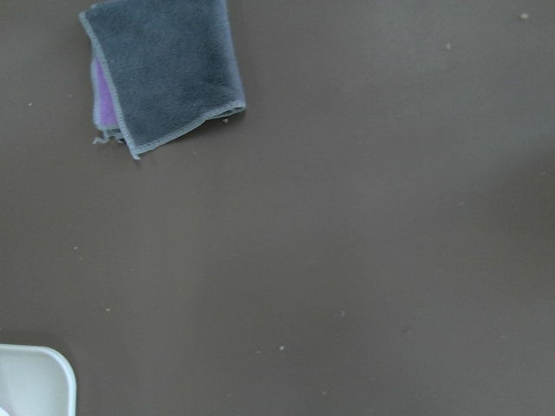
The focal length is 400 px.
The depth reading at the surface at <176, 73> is 33 centimeters.
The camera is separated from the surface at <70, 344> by 34 centimeters.
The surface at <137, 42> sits 34 centimeters from the camera.
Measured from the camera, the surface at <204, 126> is 34 centimeters away.
